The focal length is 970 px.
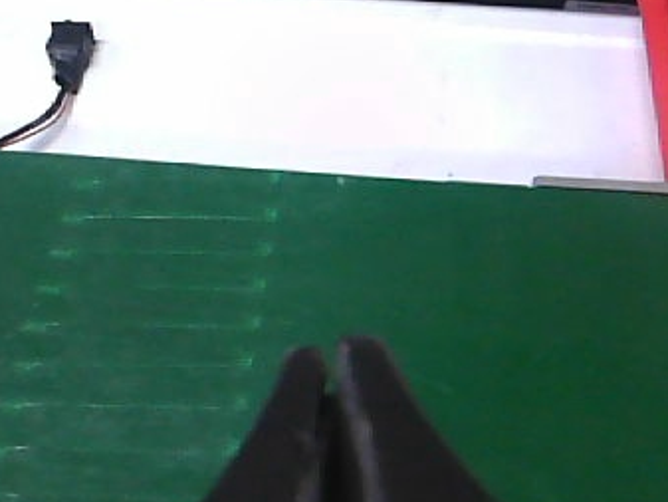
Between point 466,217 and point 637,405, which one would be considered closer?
point 637,405

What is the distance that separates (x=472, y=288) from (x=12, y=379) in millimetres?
157

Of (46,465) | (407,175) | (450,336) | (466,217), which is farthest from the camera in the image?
(407,175)

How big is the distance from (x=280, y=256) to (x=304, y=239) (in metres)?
0.011

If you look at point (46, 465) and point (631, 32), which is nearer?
point (46, 465)

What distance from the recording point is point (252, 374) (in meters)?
0.326

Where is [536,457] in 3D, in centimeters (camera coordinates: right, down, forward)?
(6.2, 6.3, 31.0)

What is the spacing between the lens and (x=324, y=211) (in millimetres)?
360

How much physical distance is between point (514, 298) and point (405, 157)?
0.452 ft

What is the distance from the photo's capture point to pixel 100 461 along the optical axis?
1.022 ft

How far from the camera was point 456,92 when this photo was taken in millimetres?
483

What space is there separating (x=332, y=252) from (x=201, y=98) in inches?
6.54

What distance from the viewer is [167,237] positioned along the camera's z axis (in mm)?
355

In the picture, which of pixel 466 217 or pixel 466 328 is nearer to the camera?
pixel 466 328

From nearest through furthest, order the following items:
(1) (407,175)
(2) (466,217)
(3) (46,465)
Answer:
1. (3) (46,465)
2. (2) (466,217)
3. (1) (407,175)

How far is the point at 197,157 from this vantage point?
46.3 cm

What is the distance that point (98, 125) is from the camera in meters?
0.474

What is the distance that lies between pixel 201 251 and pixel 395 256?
0.070 meters

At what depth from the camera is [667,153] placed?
0.421 metres

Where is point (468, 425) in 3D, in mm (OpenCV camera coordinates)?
(42, 55, 316)

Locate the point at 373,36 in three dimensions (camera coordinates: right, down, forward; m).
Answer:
(0.021, -0.112, 0.504)

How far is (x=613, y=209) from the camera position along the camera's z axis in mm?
358

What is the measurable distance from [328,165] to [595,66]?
14.9 centimetres
